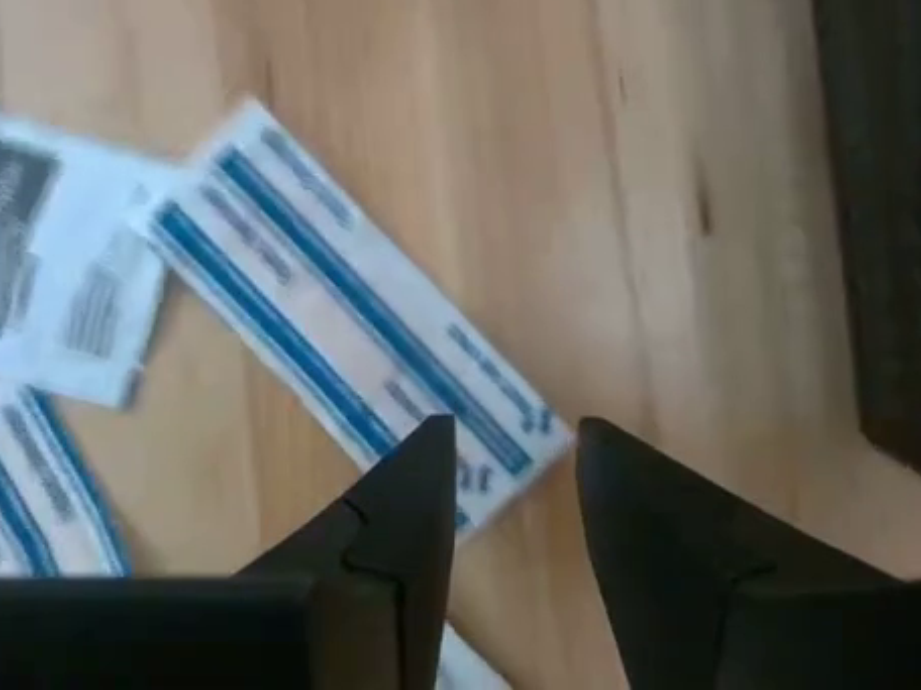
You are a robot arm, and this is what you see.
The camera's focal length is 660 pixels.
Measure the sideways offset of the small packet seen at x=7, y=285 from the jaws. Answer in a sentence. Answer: To be in line with the small packet seen at x=7, y=285, the fingertips should slide 9.9cm to the left.
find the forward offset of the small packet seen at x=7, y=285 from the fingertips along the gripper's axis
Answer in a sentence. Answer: To be level with the small packet seen at x=7, y=285, the gripper must still advance 2.8cm.
